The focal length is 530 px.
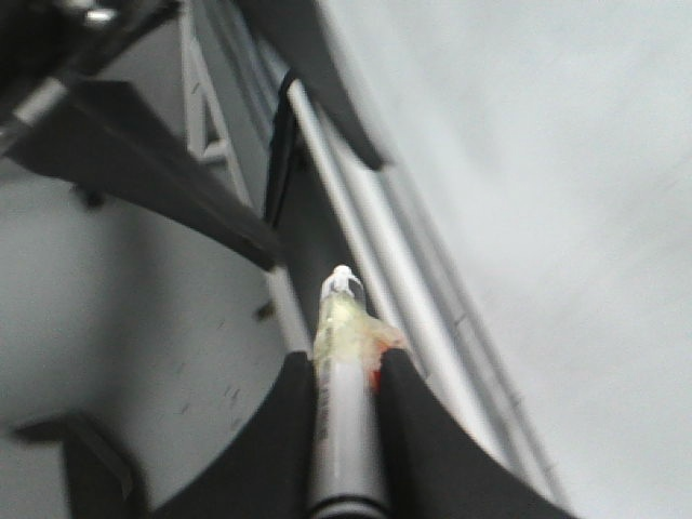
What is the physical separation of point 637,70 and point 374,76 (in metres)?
0.183

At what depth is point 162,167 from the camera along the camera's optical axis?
13.5 centimetres

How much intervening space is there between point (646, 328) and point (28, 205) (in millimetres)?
1326

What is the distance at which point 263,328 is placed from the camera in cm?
118.0

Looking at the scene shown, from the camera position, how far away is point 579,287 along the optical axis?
20.9 centimetres

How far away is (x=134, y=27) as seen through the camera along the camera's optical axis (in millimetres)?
154

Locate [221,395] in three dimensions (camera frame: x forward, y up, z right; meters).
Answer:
(1.085, -0.300, -0.264)

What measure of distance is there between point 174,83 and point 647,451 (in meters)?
1.047

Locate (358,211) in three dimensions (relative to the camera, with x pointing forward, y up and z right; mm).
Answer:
(389, 27, 6)

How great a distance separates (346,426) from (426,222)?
0.731 ft

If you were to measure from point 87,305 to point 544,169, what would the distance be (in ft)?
3.678

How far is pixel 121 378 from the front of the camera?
3.471 feet

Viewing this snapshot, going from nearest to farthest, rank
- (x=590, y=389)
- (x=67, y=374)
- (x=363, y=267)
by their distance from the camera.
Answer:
(x=590, y=389), (x=363, y=267), (x=67, y=374)

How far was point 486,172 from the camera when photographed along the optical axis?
9.69 inches

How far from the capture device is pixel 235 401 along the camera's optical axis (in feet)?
3.559

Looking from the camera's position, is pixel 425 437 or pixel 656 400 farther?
pixel 656 400

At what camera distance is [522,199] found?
22.8cm

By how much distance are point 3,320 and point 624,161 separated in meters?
1.201

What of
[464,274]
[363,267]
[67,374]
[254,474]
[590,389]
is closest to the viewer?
[254,474]

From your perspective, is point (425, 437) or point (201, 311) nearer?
point (425, 437)

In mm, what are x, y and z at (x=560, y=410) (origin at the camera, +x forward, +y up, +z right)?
(235, -71, 93)

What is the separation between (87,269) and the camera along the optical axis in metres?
1.166

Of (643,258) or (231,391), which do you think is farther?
(231,391)
